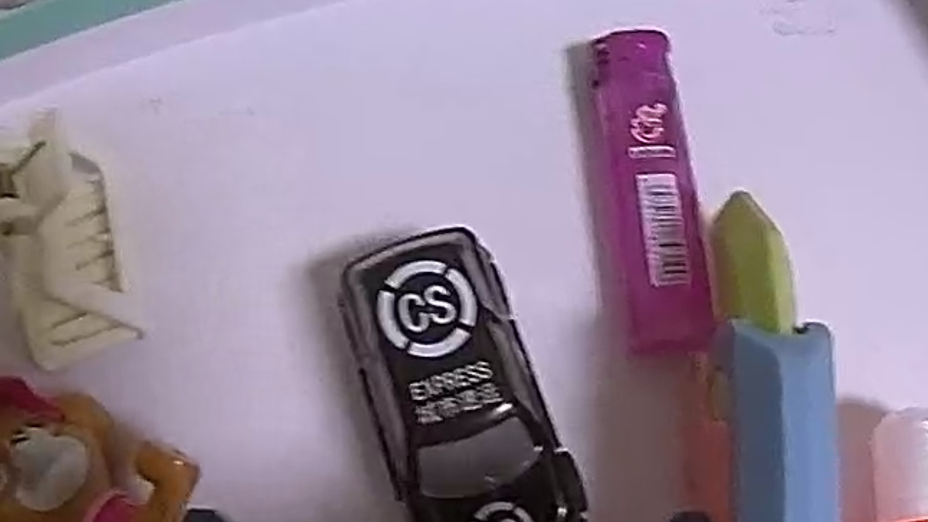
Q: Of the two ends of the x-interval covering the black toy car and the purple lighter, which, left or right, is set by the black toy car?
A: left
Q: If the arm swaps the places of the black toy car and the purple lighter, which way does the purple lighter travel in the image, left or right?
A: left
